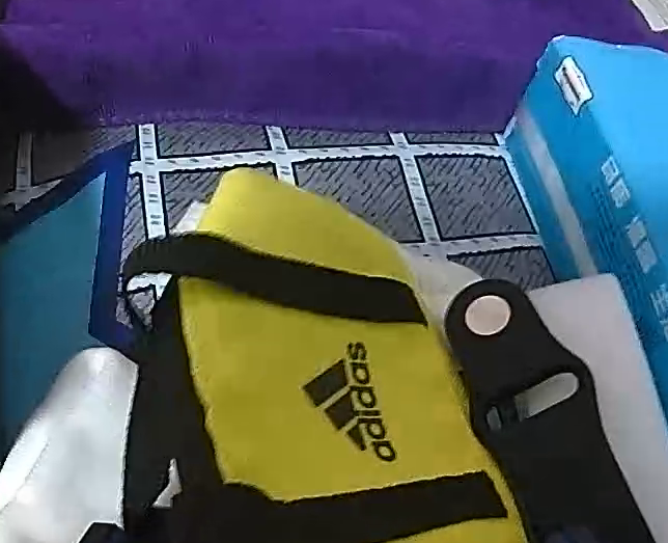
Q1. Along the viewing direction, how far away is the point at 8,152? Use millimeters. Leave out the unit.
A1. 190

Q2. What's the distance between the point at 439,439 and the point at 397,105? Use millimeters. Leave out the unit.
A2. 130

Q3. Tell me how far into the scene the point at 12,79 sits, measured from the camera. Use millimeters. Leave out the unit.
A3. 175

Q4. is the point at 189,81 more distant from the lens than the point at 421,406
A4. Yes

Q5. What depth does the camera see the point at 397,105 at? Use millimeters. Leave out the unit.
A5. 215

